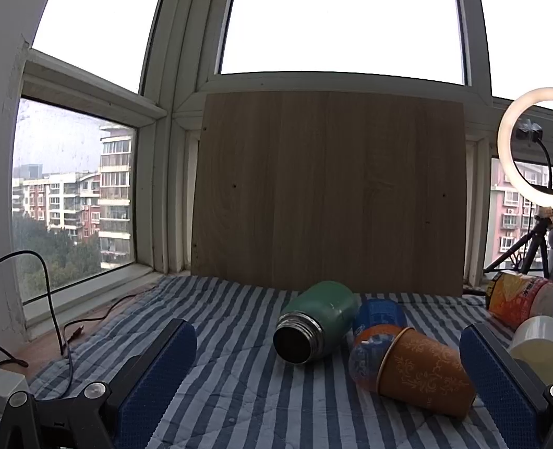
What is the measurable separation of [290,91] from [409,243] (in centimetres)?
38.3

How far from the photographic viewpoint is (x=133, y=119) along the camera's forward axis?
1.983ft

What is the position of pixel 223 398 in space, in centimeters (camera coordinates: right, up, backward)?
(-5.3, -15.5, -25.7)

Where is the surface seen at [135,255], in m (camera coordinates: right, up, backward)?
(-0.331, -0.070, -0.695)

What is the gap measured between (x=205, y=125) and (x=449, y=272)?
22.75 inches

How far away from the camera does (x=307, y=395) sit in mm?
266

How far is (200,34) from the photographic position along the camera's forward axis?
2.187ft

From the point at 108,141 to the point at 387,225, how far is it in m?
0.576

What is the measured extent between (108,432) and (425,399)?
0.245 meters

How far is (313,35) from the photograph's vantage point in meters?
0.646

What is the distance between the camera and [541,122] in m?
0.511

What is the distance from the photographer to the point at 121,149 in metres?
0.622

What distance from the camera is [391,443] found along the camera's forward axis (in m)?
0.192

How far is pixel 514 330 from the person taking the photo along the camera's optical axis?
0.352m

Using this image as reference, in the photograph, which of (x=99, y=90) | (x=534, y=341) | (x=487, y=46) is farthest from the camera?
(x=487, y=46)

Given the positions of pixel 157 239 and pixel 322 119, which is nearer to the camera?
pixel 322 119

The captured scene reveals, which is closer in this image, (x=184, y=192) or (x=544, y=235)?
(x=544, y=235)
